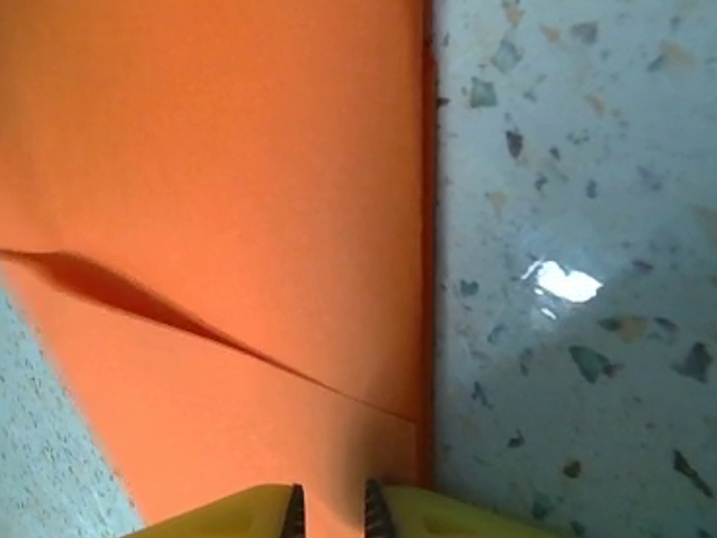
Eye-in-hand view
Between the spot at 143,355 and the spot at 490,246, the one lying at greater depth is the spot at 143,355.
Of the spot at 92,250 and the spot at 380,427, the camera is farther from the spot at 92,250.
From the viewpoint of this photo, the spot at 431,357 is 86 mm away.
The spot at 495,423 appears at a camera distance of 82 mm.
Going straight from the spot at 380,427 to the spot at 431,357 covers 12 mm.
The distance between the lens and the spot at 396,268 is 83 mm.
The straight-line distance between the spot at 495,423 and the spot at 92,250 is 84 mm.
